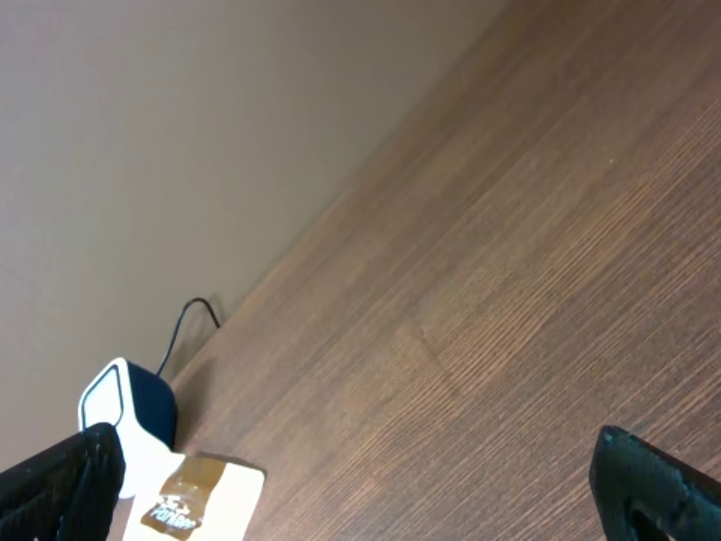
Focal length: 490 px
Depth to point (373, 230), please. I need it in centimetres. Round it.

Estimated at 49 centimetres.

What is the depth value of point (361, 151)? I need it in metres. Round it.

Point (361, 151) sits about 0.61 metres away.

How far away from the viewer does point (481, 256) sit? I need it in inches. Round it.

The camera is 14 inches from point (481, 256).

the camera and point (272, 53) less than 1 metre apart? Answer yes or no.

Yes.

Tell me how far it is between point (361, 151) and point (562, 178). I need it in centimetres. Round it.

~32 centimetres

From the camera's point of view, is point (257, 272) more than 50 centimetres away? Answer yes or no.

Yes.

